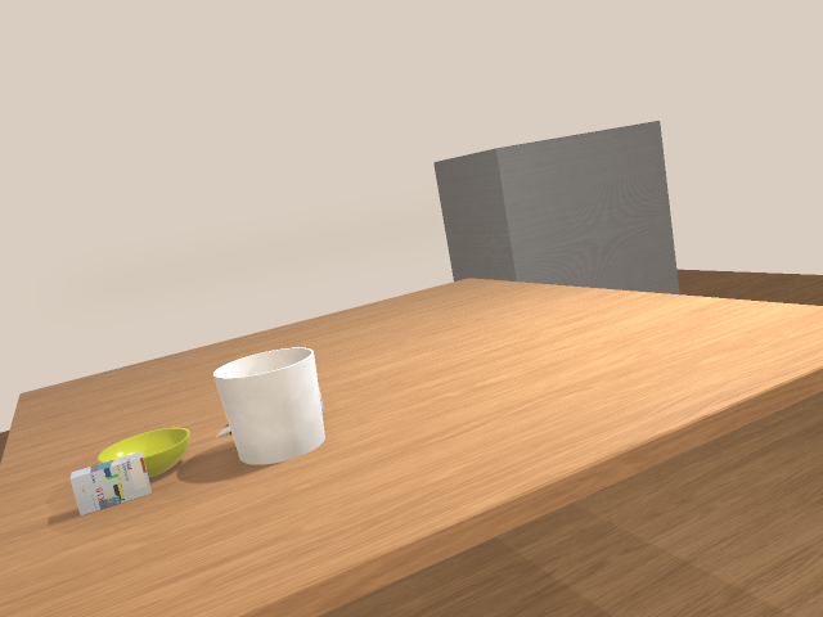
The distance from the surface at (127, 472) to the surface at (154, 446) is 5.1 inches.
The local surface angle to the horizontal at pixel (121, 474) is 90°.
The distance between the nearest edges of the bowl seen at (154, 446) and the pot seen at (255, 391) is 2.1 inches.
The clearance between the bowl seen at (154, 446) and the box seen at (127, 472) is 0.3 inches.
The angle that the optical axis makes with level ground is 10°.
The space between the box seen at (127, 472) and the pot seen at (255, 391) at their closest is 3.9 inches.
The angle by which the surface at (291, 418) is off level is 86°.
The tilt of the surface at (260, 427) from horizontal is 86°.
